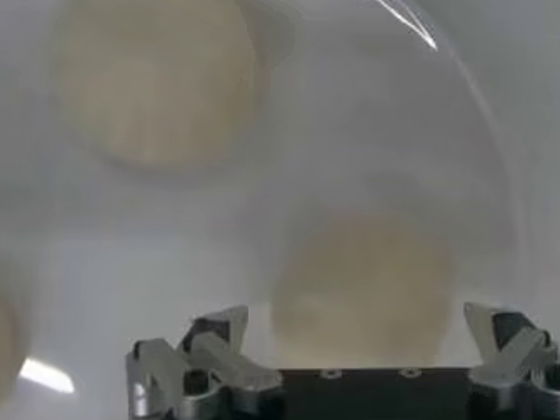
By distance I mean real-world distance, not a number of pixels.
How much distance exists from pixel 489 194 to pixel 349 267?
0.259ft

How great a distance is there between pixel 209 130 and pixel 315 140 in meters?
0.047

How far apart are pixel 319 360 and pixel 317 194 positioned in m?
0.076

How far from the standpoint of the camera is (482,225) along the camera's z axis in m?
0.262

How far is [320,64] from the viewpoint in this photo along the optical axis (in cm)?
24.3

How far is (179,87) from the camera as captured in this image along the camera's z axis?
0.236 meters

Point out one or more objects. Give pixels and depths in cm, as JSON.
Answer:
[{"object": "plate", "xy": [464, 125], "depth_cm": 25.2}]

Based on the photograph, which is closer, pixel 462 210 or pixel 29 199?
pixel 29 199

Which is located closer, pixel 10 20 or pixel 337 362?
pixel 10 20

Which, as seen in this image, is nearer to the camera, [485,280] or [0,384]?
[0,384]

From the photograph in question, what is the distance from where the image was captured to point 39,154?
231mm

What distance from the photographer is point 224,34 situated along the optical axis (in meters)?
0.234

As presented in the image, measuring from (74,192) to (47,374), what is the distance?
76 millimetres

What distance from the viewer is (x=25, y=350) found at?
0.235 m

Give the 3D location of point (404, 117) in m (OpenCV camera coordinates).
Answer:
(0.058, -0.043, 0.249)

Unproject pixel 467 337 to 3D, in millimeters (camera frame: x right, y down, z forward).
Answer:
(92, 62, 262)

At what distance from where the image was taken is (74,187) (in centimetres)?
23.4

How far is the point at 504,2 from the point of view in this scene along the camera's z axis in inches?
10.36
